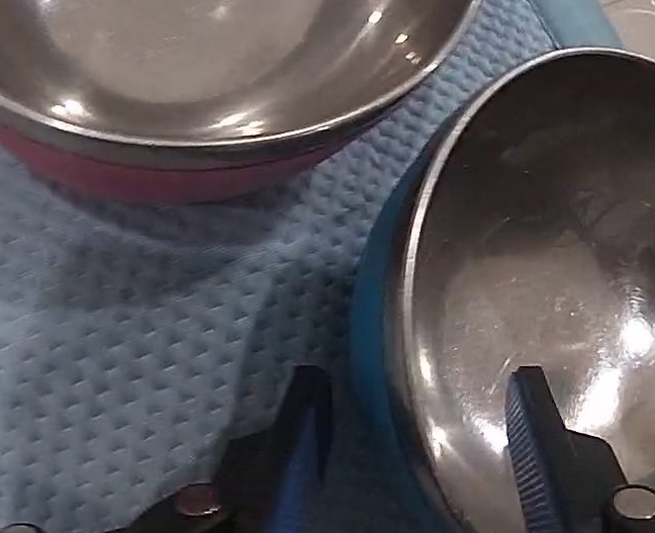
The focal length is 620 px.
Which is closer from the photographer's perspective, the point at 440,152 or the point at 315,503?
the point at 440,152

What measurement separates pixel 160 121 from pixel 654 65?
0.117 metres

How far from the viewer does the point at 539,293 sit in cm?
15.6

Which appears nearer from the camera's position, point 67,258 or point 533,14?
point 67,258

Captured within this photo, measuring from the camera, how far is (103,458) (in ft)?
0.435

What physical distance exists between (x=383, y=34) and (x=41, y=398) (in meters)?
0.115

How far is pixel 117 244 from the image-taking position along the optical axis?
142 mm

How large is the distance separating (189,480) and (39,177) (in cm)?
7.9

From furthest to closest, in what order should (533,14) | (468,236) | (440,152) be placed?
(533,14) > (468,236) > (440,152)

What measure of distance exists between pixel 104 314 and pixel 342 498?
72mm

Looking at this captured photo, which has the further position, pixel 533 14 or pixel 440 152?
pixel 533 14

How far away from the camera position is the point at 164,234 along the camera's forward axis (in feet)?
0.479

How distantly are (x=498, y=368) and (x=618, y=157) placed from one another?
6.3cm

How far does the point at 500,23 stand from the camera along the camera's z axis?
0.625ft

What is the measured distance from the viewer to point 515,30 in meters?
0.192

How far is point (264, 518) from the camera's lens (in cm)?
8.0

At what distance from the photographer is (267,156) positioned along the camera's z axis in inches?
3.93

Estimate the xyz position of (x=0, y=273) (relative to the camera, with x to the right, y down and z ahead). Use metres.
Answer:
(-0.078, 0.003, 0.132)

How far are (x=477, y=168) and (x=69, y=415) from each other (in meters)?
0.111

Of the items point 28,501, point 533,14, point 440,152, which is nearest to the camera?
point 440,152

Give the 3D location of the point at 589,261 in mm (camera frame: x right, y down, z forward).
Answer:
(70, -1, 157)

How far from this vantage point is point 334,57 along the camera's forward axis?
143mm

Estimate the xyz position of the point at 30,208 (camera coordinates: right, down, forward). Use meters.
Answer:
(-0.072, -0.013, 0.137)
